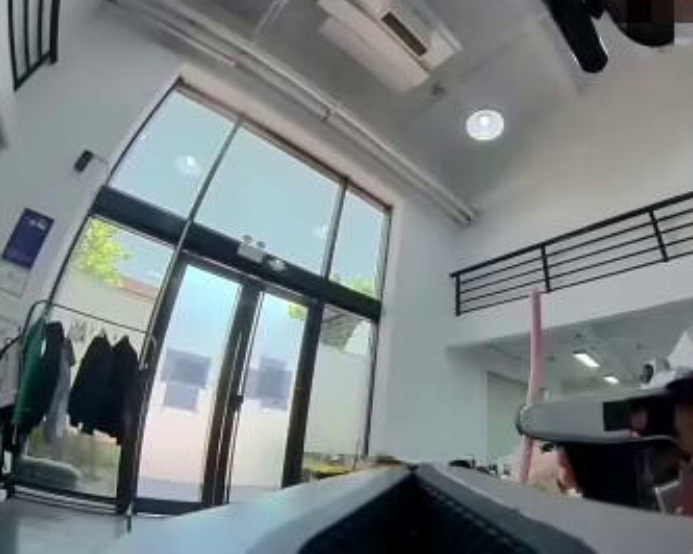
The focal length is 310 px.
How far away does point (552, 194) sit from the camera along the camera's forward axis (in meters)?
4.137

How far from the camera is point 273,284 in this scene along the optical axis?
11.810ft

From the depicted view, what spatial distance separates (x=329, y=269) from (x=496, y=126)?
9.987 feet

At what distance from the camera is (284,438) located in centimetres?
314.7

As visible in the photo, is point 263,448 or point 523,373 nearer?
point 263,448

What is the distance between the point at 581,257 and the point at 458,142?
305.2 cm

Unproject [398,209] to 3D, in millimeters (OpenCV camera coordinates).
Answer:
(812, -1103, 5012)

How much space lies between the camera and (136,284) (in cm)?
278.9

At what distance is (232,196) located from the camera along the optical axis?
144.15 inches

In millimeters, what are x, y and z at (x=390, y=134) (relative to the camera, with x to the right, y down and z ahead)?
(636, -2309, 4894)

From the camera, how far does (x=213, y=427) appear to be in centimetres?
280.5

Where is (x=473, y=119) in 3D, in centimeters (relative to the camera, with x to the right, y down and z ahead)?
(167.4, -225.2, 397.7)

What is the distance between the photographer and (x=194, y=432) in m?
2.701

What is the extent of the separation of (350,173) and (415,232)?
134.5cm

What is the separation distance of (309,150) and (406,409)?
12.424 feet

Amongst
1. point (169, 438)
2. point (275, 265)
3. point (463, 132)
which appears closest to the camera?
point (169, 438)

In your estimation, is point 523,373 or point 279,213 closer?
point 279,213

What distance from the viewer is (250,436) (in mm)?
2972

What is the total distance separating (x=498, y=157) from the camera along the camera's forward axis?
5.295 metres

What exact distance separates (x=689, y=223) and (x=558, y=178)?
2.087m

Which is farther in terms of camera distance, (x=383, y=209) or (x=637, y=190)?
(x=383, y=209)

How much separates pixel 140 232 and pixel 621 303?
522.6 cm

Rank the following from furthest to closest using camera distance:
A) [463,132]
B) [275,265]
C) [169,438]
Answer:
1. [463,132]
2. [275,265]
3. [169,438]
